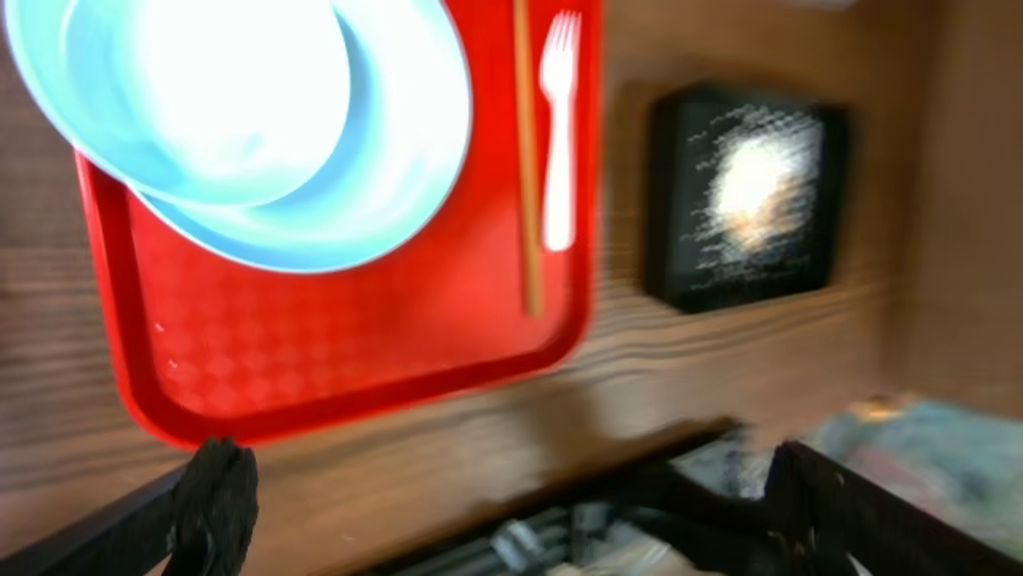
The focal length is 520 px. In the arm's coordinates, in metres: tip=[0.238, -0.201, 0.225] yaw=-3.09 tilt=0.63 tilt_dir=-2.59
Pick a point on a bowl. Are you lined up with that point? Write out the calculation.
Bowl: pixel (224, 80)
Where the gripper would land if lowered vertically: (286, 288)
Gap right in the image ≈ -0.023 m
Gap up in the image ≈ 0.107 m
Image right, in the arm's axes = (cos(yaw), sin(yaw)) = (cos(-3.09), sin(-3.09)) = (-0.999, -0.052)
Image up, in the arm's axes = (-sin(yaw), cos(yaw)) = (0.052, -0.999)
Move = gap right × image right + gap up × image up = -0.023 × (-0.999, -0.052) + 0.107 × (0.052, -0.999) = (0.029, -0.106) m
New position = tip + move = (0.238, -0.201) + (0.029, -0.106) = (0.267, -0.307) m
Length of the move = √(0.029² + (-0.106)²) = 0.110 m
Lined up (within 0.02 m)? 0.110 ≥ 0.02, so no
